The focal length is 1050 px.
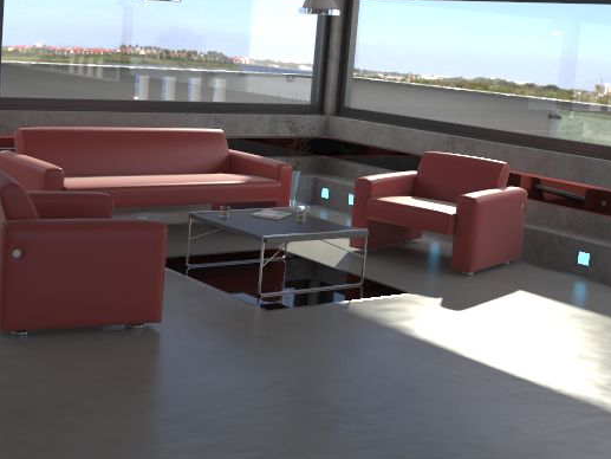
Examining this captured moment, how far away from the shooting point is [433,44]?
11218mm

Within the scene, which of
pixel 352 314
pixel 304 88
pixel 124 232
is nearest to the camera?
pixel 124 232

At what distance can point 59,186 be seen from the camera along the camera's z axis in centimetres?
833

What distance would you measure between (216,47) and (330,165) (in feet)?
6.63

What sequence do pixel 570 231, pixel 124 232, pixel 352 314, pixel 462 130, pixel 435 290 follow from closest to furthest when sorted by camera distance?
pixel 124 232 < pixel 352 314 < pixel 435 290 < pixel 570 231 < pixel 462 130

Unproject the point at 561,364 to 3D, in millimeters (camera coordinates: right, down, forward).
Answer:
(1537, 807, 6656)

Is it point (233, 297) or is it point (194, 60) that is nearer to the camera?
point (233, 297)

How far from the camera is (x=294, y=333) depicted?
22.1ft

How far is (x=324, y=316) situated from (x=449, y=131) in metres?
4.36

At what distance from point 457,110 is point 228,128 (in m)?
2.43

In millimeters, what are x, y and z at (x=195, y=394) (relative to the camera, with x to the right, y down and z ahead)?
(-567, 844, 5441)

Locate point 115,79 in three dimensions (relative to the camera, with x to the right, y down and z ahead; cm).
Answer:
(-193, -152, 1048)

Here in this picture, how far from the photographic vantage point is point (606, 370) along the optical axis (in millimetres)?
6630

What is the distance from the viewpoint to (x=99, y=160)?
937cm

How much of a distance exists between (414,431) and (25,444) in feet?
6.16

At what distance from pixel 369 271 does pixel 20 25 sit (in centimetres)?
406

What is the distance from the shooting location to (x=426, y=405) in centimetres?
567

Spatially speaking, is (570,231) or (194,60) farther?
(194,60)

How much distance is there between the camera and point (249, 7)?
37.4ft

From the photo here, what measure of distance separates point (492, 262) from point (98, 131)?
365 cm

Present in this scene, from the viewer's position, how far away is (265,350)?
6.30m

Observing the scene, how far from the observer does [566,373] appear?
21.3 ft

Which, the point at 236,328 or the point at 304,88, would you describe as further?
the point at 304,88
